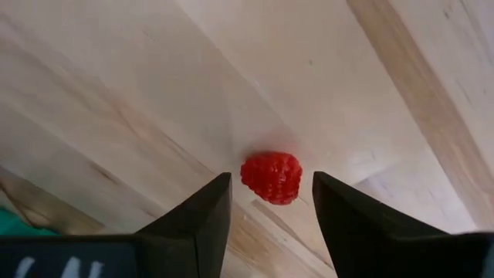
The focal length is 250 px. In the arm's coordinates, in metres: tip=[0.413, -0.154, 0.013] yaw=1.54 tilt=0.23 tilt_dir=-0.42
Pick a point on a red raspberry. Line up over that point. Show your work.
Red raspberry: at (272, 169)
Spot straight below the gripper: (275, 181)
Offset right in the picture ≈ -0.002 m
Offset up in the picture ≈ 0.005 m
Picture right, in the arm's axes = (cos(yaw), sin(yaw)) = (cos(1.54), sin(1.54)) = (0.031, 1.000)
Picture up, in the arm's axes = (-sin(yaw), cos(yaw)) = (-1.000, 0.031)
Move = offset right · picture right + offset up · picture up = -0.002 · (0.031, 1.000) + 0.005 · (-1.000, 0.031) = (-0.005, -0.002) m
Goal = tip + move = (0.413, -0.154) + (-0.005, -0.002) = (0.408, -0.156) m
Distance to move = √((-0.005)² + (-0.002)²) = 0.005 m
Lined up before the move (within 0.02 m)? 0.005 < 0.02, so yes
